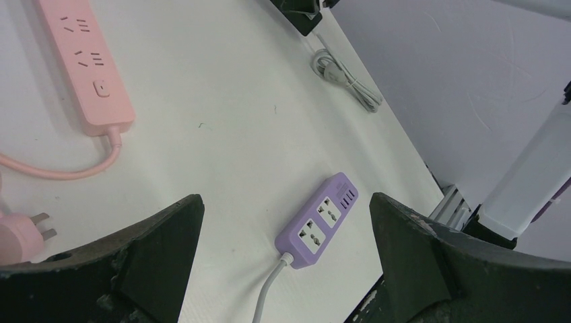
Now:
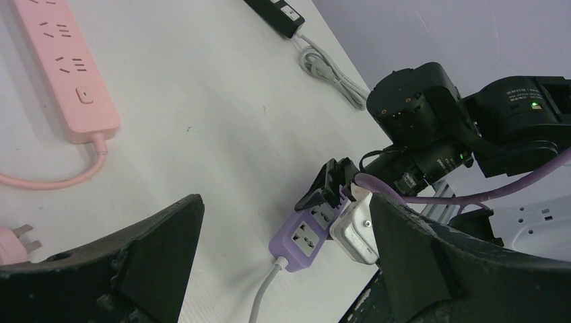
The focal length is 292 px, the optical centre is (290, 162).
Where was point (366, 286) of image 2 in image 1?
[372, 287]
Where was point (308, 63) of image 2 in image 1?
[320, 67]
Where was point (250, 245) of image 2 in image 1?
[257, 242]
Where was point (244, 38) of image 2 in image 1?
[257, 37]
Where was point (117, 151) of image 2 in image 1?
[130, 144]
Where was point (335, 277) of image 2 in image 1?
[341, 277]
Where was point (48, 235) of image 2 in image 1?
[64, 225]
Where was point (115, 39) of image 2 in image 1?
[131, 35]
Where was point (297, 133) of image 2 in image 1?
[306, 133]
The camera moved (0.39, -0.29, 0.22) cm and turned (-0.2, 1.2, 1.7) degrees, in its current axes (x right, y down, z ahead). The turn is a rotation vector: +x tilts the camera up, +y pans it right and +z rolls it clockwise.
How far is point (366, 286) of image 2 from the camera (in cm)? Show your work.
Same point in image 1: (372, 287)
Lens distortion: small
Corrected for the turn = (372, 287) rotated by (0.2, -1.2, -1.7) degrees = (369, 283)
Parallax in x = 369 − 366 = 3 px, too small to triangulate
Estimated depth ≈ 43.0 cm
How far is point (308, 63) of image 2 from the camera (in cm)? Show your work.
Same point in image 1: (320, 67)
Lens distortion: small
Corrected for the turn = (320, 67) rotated by (0.2, -1.2, -1.7) degrees = (311, 65)
Parallax in x = 311 − 308 = 3 px, too small to triangulate
Estimated depth ≈ 57.2 cm
